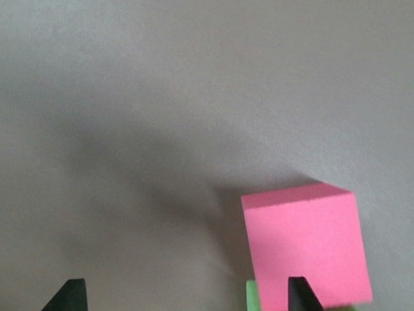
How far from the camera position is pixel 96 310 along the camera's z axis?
0.809 ft

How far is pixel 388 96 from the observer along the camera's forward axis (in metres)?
0.238

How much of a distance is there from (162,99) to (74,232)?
115 millimetres

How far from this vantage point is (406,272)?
0.237 metres

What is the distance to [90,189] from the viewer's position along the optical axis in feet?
0.813

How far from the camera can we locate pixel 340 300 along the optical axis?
7.22 inches

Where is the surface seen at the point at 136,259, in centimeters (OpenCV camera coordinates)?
(-5.1, 7.5, 24.5)

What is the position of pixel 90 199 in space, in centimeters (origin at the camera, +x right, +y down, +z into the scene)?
(-8.4, 3.1, 24.8)

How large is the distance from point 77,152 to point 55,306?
14.3 centimetres

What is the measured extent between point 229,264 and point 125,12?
196 mm

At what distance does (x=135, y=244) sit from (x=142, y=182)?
1.76 inches

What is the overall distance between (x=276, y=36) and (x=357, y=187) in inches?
4.76

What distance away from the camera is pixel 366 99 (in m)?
0.239

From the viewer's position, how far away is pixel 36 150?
9.83 inches

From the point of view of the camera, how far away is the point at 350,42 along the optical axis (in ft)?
0.786

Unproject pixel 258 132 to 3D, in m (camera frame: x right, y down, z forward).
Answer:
(0.037, -0.016, 0.242)

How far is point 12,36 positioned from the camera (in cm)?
25.1

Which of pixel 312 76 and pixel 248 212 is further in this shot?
pixel 312 76

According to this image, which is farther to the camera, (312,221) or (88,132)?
(88,132)

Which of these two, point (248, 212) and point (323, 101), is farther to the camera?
point (323, 101)

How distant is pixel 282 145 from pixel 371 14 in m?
0.112
